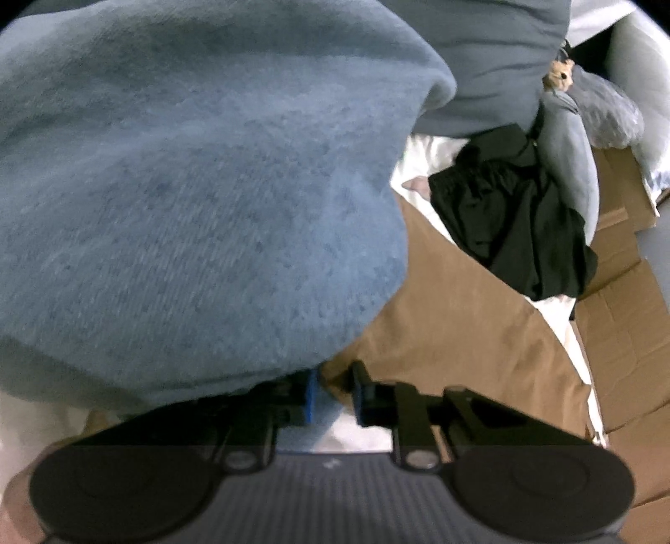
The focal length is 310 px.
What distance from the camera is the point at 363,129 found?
7.9cm

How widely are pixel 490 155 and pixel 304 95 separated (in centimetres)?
32.6

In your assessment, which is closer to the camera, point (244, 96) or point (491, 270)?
point (244, 96)

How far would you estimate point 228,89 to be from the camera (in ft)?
0.216

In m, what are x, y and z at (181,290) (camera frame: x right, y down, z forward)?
(-0.032, 0.000, 0.060)

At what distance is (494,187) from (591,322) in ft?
1.420

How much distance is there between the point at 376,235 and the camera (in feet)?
0.310

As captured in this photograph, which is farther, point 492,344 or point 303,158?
point 492,344

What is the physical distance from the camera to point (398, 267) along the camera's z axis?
0.105 meters

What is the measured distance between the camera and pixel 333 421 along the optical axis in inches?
5.94

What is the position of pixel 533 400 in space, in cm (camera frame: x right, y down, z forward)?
(19.3, 10.4, 23.4)

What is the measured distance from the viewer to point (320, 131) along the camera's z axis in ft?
0.236

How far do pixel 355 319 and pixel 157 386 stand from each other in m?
0.059

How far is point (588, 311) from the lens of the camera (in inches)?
19.00

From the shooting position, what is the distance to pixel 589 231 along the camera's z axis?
33.2 cm

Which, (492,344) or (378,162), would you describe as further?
(492,344)

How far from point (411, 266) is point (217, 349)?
0.168m

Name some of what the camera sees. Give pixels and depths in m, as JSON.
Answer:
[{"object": "blue fleece garment", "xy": [201, 201], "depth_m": 0.060}, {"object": "brown T-shirt", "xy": [452, 317], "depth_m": 0.216}, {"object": "black garment", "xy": [515, 218], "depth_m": 0.296}]
